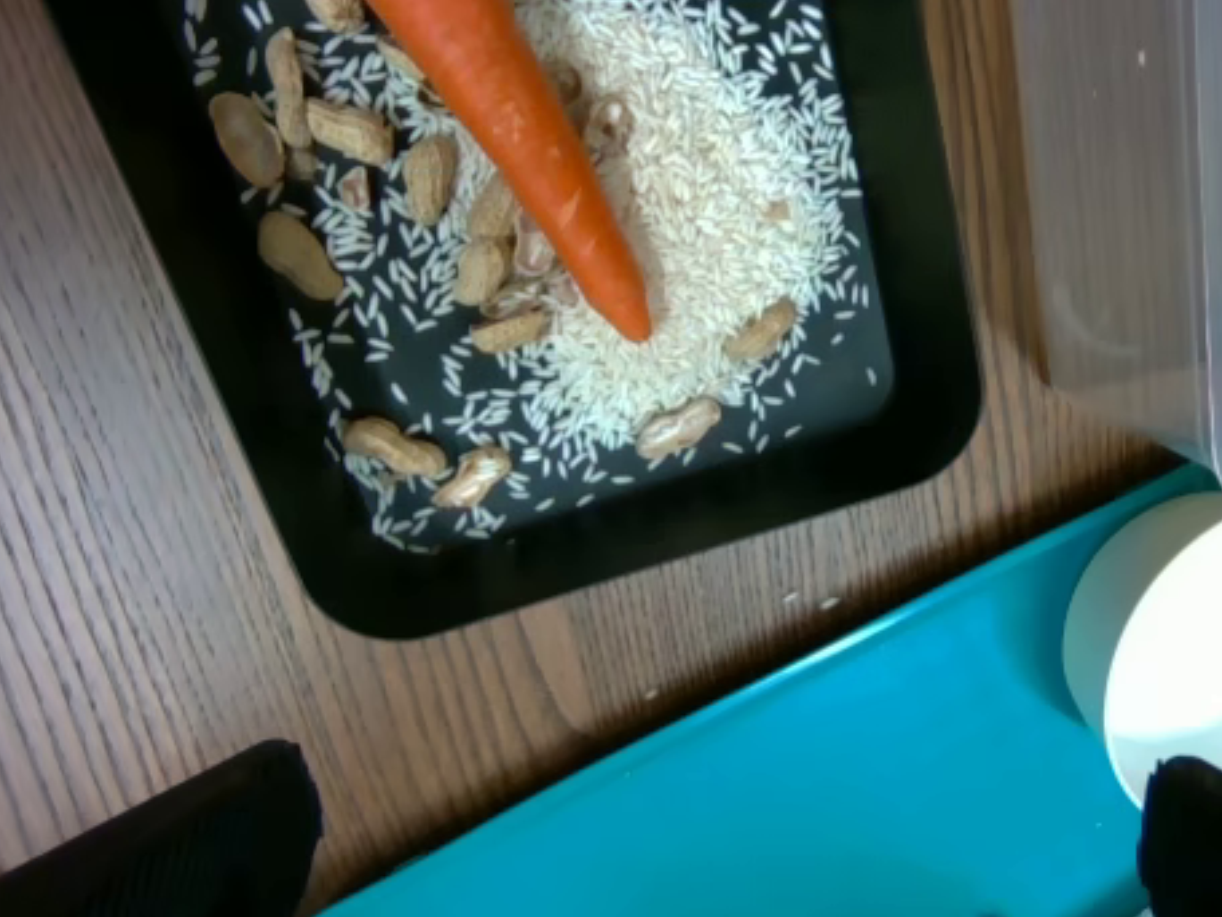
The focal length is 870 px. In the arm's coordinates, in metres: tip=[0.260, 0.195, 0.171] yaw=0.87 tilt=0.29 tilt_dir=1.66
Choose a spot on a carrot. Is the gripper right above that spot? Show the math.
Carrot: at (475, 79)
Going straight down, the gripper lands at: (609, 448)
Gap right in the picture ≈ -0.031 m
Gap up in the picture ≈ 0.096 m
Picture right, in the arm's axes = (cos(yaw), sin(yaw)) = (cos(0.87), sin(0.87)) = (0.645, 0.764)
Picture up, in the arm's axes = (-sin(yaw), cos(yaw)) = (-0.764, 0.645)
Move = gap right * picture right + gap up * picture up = -0.031 * (0.645, 0.764) + 0.096 * (-0.764, 0.645) = (-0.093, 0.038) m
New position = tip + move = (0.260, 0.195) + (-0.093, 0.038) = (0.167, 0.233) m
Length of the move = sqrt((-0.093)^2 + 0.038^2) = 0.100 m
Lined up (within 0.02 m)? 0.100 >= 0.02, so no
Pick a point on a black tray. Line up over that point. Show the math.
Black tray: at (397, 596)
Going straight down, the gripper lands at: (609, 448)
Gap right in the picture ≈ -0.061 m
Gap up in the picture ≈ -0.037 m
Picture right, in the arm's axes = (cos(yaw), sin(yaw)) = (cos(0.87), sin(0.87)) = (0.645, 0.764)
Picture up, in the arm's axes = (-sin(yaw), cos(yaw)) = (-0.764, 0.645)
Move = gap right * picture right + gap up * picture up = -0.061 * (0.645, 0.764) + (-0.037) * (-0.764, 0.645) = (-0.011, -0.070) m
New position = tip + move = (0.260, 0.195) + (-0.011, -0.070) = (0.249, 0.125) m
Length of the move = sqrt((-0.011)^2 + (-0.070)^2) = 0.071 m
Lined up to begin with (within 0.02 m)? 0.071 >= 0.02, so no
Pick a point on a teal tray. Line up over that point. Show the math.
Teal tray: at (880, 805)
Going straight down, the gripper lands at: (609, 448)
Gap right in the picture ≈ 0.094 m
Gap up in the picture ≈ -0.136 m
Picture right, in the arm's axes = (cos(yaw), sin(yaw)) = (cos(0.87), sin(0.87)) = (0.645, 0.764)
Picture up, in the arm's axes = (-sin(yaw), cos(yaw)) = (-0.764, 0.645)
Move = gap right * picture right + gap up * picture up = 0.094 * (0.645, 0.764) + (-0.136) * (-0.764, 0.645) = (0.165, -0.016) m
New position = tip + move = (0.260, 0.195) + (0.165, -0.016) = (0.425, 0.179) m
Length of the move = sqrt(0.165^2 + (-0.016)^2) = 0.166 m
Lined up to begin with (within 0.02 m)? 0.166 >= 0.02, so no
